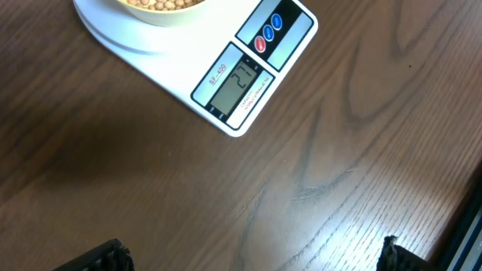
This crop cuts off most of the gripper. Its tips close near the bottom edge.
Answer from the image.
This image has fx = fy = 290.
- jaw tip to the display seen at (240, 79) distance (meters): 0.212
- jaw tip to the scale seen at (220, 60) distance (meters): 0.220
